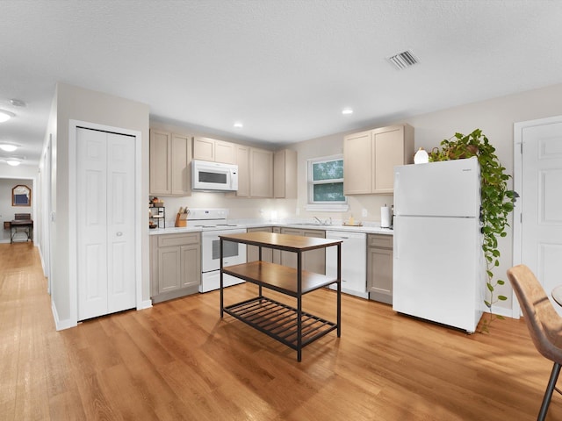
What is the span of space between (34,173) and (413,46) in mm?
10236

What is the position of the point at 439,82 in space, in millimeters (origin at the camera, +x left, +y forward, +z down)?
(-1537, 2717, -1239)

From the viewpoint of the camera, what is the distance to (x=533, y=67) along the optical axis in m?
2.43

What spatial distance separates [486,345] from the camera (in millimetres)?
2412

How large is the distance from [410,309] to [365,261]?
0.76m

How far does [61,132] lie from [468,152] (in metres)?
4.00

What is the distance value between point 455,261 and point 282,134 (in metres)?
3.14

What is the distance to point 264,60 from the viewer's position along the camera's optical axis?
2295 millimetres

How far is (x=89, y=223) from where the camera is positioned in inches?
115

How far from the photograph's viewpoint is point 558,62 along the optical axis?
2.35 m

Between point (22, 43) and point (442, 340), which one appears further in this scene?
point (442, 340)

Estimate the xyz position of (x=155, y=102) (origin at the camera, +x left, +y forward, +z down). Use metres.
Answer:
(1.44, 3.23, -1.25)

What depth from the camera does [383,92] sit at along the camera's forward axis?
2.94 metres

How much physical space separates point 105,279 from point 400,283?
318 centimetres

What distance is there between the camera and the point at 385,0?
1641mm

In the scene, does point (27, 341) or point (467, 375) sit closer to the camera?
point (467, 375)

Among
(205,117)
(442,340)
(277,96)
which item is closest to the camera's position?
(442,340)

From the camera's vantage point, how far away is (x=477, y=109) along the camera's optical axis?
3.21 m

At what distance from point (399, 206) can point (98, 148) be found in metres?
3.26

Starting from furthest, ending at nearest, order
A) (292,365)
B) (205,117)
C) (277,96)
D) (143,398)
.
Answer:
1. (205,117)
2. (277,96)
3. (292,365)
4. (143,398)

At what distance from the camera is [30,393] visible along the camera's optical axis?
5.93 feet

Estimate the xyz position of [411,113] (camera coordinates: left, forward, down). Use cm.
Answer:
(-166, 357, -124)

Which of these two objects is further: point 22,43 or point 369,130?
point 369,130
